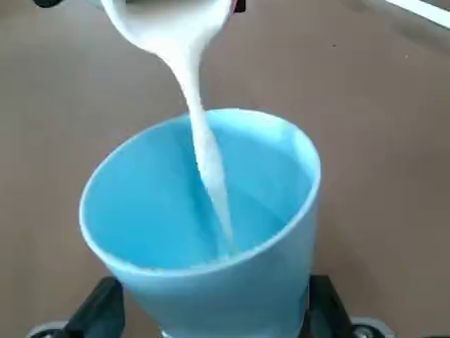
Query: Sideways, where's the blue ceramic cup at x=208, y=248 compared to the fingertips, in centimeters? Tell me briefly.
Result: 0.6 centimetres to the left, approximately.
Query: fingertips to the blue ceramic cup at x=208, y=248, forward component along the gripper's axis only, in centimeters? Tell me briefly.
Result: It's 2.3 centimetres.
